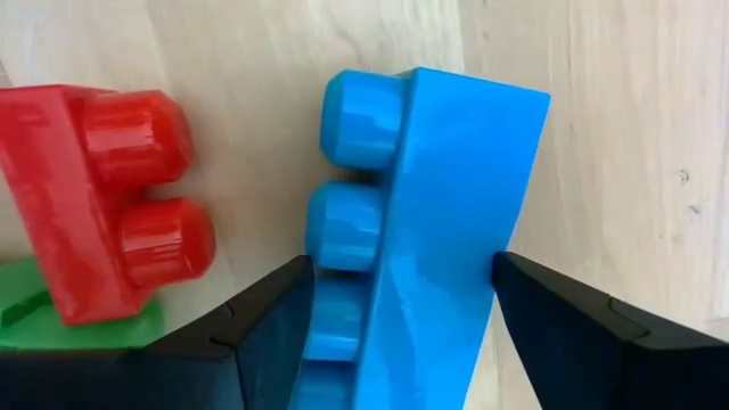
<question>what is distance of point (157, 29) to the camera</question>
<answer>Roughly 4.2 inches</answer>
<question>am i right that point (622, 23) is further from camera than point (478, 156)
(yes/no)</question>
<answer>Yes</answer>
<question>In this picture, how far from the camera is point (603, 97)?</question>
<answer>Roughly 5.0 inches</answer>
